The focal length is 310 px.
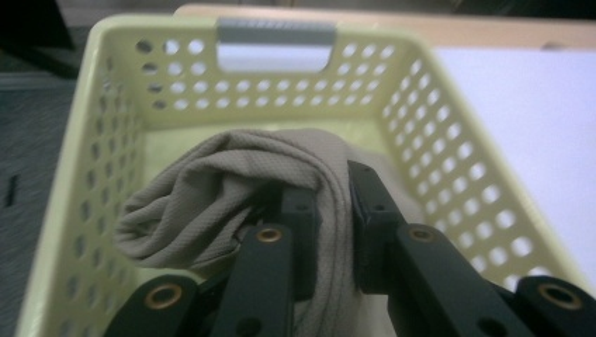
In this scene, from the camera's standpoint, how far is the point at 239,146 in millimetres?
109

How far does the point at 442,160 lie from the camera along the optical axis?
202mm

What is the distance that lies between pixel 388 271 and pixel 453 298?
0.082ft

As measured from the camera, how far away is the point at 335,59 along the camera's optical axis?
8.74 inches

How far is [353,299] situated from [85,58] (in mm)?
169

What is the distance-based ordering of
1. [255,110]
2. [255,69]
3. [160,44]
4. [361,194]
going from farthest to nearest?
1. [255,110]
2. [255,69]
3. [160,44]
4. [361,194]

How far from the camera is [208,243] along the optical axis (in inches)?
4.01

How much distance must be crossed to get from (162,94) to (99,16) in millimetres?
1392

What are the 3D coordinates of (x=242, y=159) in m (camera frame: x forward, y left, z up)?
(0.099, 0.018, 0.003)

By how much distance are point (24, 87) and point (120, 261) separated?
123.2 centimetres

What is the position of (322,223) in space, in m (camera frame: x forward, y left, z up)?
(0.090, -0.007, -0.016)

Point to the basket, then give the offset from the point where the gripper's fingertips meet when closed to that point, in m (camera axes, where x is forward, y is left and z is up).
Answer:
(435, 132), offset (0.093, -0.083, 0.032)

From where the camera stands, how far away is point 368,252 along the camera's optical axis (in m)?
0.078

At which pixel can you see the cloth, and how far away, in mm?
[211,190], 106 mm

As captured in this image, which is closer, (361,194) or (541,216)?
(361,194)

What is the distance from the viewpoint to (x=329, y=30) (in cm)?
20.4

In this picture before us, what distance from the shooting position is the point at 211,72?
8.19 inches

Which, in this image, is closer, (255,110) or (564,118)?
(255,110)

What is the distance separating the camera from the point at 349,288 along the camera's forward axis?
8.4 centimetres
